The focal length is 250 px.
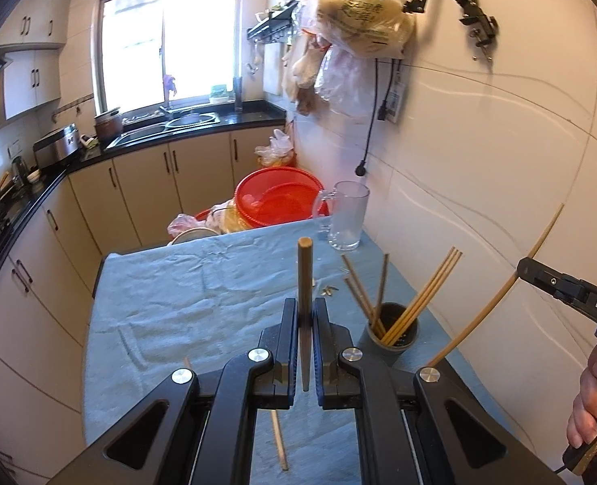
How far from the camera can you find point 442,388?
55 millimetres

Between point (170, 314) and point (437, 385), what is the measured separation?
48.0 cm

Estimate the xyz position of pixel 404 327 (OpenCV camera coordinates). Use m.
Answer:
(0.158, 0.127, 0.334)

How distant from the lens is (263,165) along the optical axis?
50.21 inches

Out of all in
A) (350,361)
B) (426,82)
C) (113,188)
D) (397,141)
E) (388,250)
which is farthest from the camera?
(113,188)

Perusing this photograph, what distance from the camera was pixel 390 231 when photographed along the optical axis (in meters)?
0.720

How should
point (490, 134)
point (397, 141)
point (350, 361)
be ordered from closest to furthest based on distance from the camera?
point (350, 361) → point (490, 134) → point (397, 141)

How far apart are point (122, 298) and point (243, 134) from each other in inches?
46.20

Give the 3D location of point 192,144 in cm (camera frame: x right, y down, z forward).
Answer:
(-61.0, -55.8, 125.2)

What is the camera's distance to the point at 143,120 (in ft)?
4.644

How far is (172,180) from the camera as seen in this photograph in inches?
52.47

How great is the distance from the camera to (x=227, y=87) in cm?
157.1

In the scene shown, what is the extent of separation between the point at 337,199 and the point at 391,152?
0.848 ft

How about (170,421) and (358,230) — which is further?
(358,230)

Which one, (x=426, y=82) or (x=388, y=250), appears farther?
(x=388, y=250)

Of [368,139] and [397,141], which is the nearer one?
[397,141]

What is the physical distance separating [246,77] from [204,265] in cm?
161.6

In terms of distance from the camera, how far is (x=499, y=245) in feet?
1.237

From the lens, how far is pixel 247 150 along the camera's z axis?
4.611ft

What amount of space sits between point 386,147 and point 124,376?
824 millimetres

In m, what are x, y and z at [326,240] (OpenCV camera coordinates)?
(0.069, -0.004, 0.620)

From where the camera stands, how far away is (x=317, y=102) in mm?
947

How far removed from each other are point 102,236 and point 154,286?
1360 millimetres
